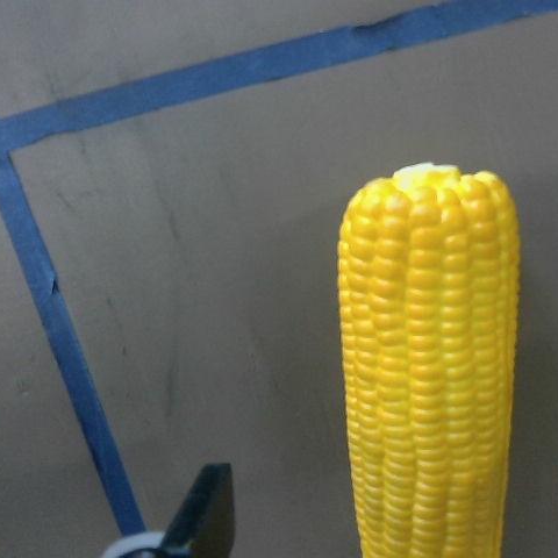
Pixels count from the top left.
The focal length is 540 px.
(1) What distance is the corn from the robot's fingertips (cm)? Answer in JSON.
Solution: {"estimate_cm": 4.4}
